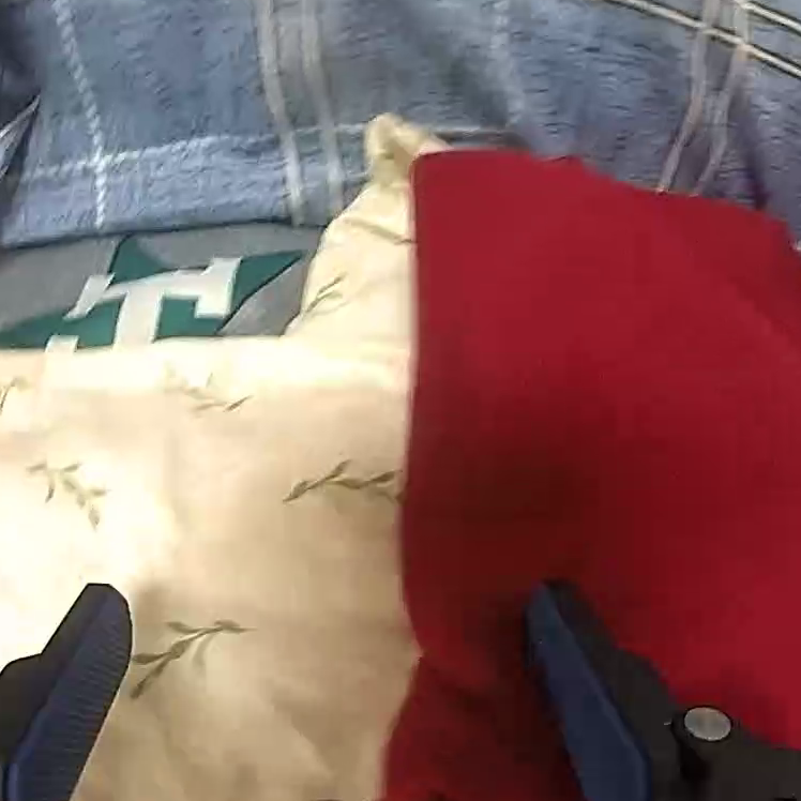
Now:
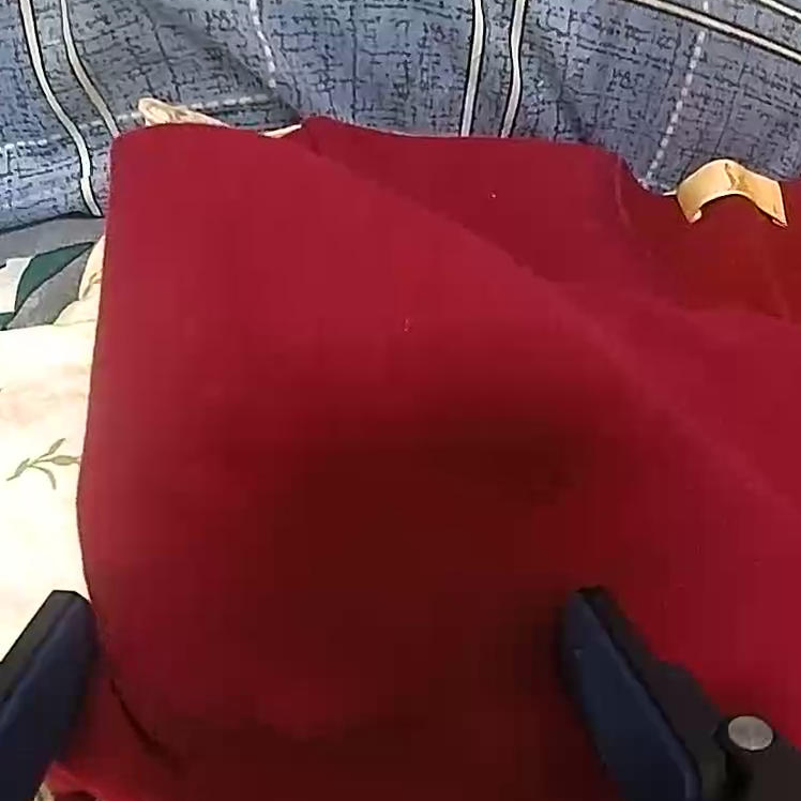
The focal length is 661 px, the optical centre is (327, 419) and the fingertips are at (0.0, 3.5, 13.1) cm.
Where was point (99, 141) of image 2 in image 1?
[312, 148]
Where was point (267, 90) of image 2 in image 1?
[499, 124]
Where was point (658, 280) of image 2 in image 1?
out of view
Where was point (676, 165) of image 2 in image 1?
out of view
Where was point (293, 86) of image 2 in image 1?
[529, 124]
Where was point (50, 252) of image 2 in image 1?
[261, 256]
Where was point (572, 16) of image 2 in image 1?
[772, 96]
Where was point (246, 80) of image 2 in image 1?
[479, 111]
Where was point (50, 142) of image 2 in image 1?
[259, 142]
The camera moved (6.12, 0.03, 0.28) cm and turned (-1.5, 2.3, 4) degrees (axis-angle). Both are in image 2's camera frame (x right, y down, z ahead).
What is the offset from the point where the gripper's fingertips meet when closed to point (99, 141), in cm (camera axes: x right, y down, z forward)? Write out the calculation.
Match in image 1: (312, 148)
Lens distortion: too large to triangulate
Depth by eye ~ 21.2 cm
Right of the camera ~ -8.2 cm
Down from the camera ~ -9.9 cm
From the fingertips = (right, down, depth) - fingertips = (-8.2, -9.9, 21.2) - (0.0, 3.5, 13.1) = (-8.2, -13.4, 8.1) cm
Would the fingertips close on that exact spot? no
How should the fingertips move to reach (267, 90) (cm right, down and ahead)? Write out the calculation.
Match in image 1: (499, 124)
Lens distortion: too large to triangulate
Depth by eye ~ 19.0 cm
Right of the camera ~ -1.9 cm
Down from the camera ~ -10.4 cm
From the fingertips = (right, down, depth) - fingertips = (-1.9, -10.4, 19.0) - (0.0, 3.5, 13.1) = (-1.9, -13.9, 5.9) cm
Would the fingertips close on that exact spot? no
